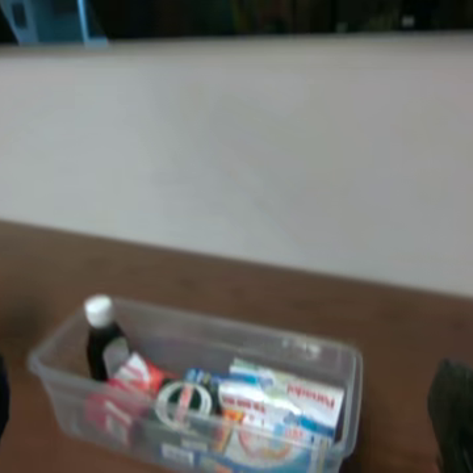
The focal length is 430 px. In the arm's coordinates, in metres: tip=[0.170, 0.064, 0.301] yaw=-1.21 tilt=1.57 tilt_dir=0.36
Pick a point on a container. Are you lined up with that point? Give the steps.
Container: pixel (185, 340)
Going straight down, the gripper lands: below the image
Offset right in the image: about -0.059 m
Offset up in the image: about 0.332 m
Image right, in the arm's axes = (cos(yaw), sin(yaw)) = (cos(-1.21), sin(-1.21)) = (0.353, -0.936)
Image up, in the arm's axes = (-sin(yaw), cos(yaw)) = (0.936, 0.353)
Move = offset right * image right + offset up * image up = -0.059 * (0.353, -0.936) + 0.332 * (0.936, 0.353) = (0.290, 0.172) m
Target = tip + move = (0.170, 0.064) + (0.290, 0.172) = (0.460, 0.236) m
Distance to move = sqrt(0.290^2 + 0.172^2) = 0.337 m
Lined up (within 0.02 m)? 0.337 >= 0.02, so no
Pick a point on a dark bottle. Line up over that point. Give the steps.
Dark bottle: pixel (109, 352)
Going straight down, the gripper lands: below the image
Offset right in the image: about -0.147 m
Offset up in the image: about 0.319 m
Image right, in the arm's axes = (cos(yaw), sin(yaw)) = (cos(-1.21), sin(-1.21)) = (0.353, -0.936)
Image up, in the arm's axes = (-sin(yaw), cos(yaw)) = (0.936, 0.353)
Move = offset right * image right + offset up * image up = -0.147 * (0.353, -0.936) + 0.319 * (0.936, 0.353) = (0.247, 0.250) m
Target = tip + move = (0.170, 0.064) + (0.247, 0.250) = (0.417, 0.314) m
Distance to move = sqrt(0.247^2 + 0.250^2) = 0.351 m
Lined up to begin with (within 0.02 m)? 0.351 >= 0.02, so no
